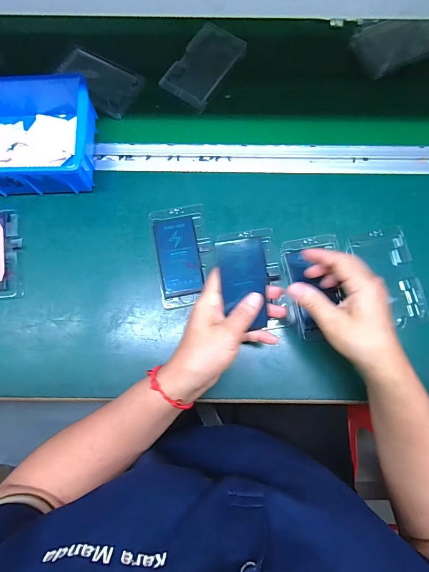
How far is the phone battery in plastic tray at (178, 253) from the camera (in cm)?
41.1
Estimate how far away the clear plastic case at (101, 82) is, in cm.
46.8
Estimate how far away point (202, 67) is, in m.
0.46
